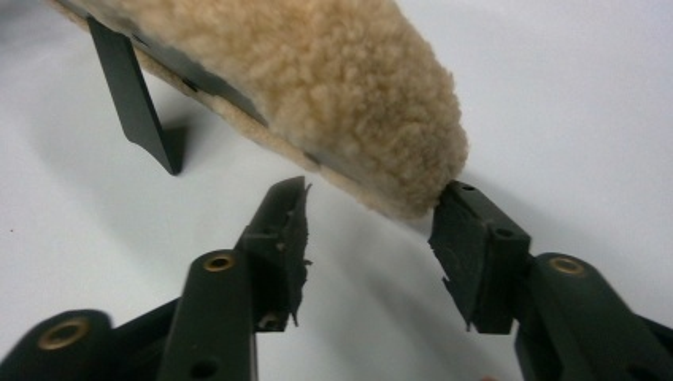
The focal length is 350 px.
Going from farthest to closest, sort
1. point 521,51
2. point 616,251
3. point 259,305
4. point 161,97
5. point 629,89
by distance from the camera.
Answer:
point 161,97, point 521,51, point 629,89, point 616,251, point 259,305

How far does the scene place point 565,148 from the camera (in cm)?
15.8

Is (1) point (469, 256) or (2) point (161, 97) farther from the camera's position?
(2) point (161, 97)

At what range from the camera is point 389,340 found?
5.20 inches

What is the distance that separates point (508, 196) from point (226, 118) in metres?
0.149

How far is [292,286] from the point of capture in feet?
0.250

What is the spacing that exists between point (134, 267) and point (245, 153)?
0.254ft

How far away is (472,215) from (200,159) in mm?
155

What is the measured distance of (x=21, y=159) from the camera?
0.695 ft

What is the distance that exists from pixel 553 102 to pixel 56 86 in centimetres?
31.5

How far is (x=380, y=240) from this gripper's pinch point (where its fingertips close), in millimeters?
43

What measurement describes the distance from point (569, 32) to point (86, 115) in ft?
0.971

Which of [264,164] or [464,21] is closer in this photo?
[264,164]

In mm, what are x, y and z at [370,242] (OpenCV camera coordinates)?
(15, 23, 152)

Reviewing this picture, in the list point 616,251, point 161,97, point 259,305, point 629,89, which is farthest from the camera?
point 161,97

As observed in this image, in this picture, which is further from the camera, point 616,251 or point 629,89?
point 629,89

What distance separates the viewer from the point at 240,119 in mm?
184

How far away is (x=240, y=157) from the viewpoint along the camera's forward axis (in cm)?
18.5

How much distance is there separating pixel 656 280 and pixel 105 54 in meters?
0.251

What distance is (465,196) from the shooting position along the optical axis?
0.087 m

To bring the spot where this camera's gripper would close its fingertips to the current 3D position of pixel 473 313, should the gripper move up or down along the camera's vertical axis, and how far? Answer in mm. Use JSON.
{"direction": "down", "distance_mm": 21}

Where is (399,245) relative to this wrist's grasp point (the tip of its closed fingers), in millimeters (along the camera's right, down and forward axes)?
(18, 17, 36)

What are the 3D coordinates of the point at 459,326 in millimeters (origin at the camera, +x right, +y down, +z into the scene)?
(47, 52, 130)

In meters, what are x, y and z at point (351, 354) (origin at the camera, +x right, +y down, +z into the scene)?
(0.006, 0.063, 0.132)

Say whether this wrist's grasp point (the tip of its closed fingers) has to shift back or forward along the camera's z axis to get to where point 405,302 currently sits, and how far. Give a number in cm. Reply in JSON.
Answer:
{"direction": "forward", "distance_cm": 2.5}

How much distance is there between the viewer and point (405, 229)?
0.497 ft

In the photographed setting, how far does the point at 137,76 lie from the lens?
0.489ft
